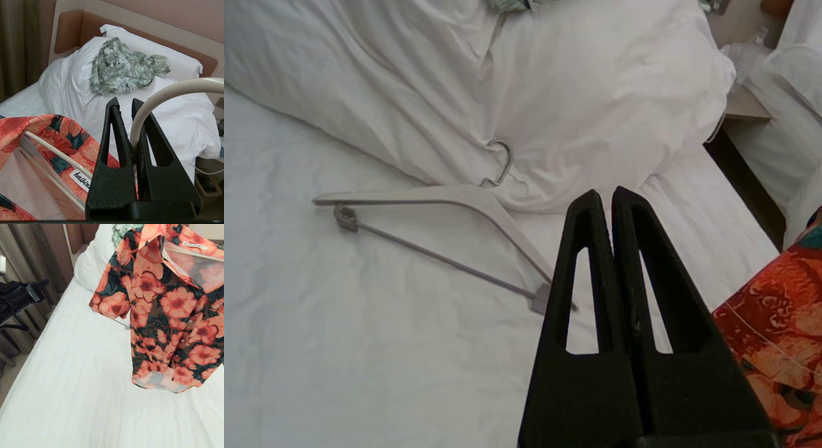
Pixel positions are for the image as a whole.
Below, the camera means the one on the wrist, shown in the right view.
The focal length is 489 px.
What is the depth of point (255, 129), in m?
0.825
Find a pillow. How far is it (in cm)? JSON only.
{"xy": [421, 71], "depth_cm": 78.5}
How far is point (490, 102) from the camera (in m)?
0.809
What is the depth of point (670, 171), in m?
1.130
